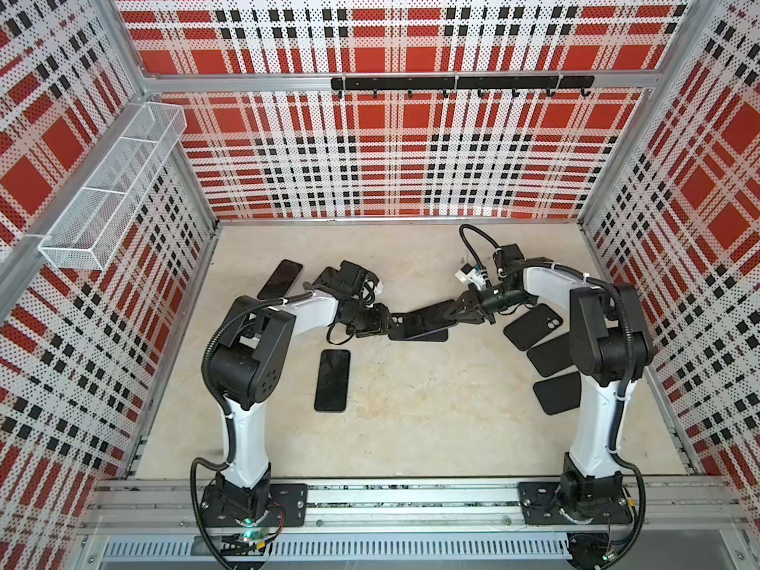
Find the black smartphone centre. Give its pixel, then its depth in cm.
(331, 395), 88.3 cm
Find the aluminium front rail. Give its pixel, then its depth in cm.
(385, 520), 74.1 cm
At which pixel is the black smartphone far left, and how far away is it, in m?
(287, 272), 1.117 m
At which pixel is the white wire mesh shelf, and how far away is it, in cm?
(86, 235), 69.2 cm
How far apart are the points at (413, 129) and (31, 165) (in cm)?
79.3
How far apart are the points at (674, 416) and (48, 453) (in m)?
1.25
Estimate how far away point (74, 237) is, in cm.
68.5
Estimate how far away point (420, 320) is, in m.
1.10
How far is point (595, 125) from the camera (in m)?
1.03
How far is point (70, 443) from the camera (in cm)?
71.3
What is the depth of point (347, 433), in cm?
83.7
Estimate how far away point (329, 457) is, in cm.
81.4
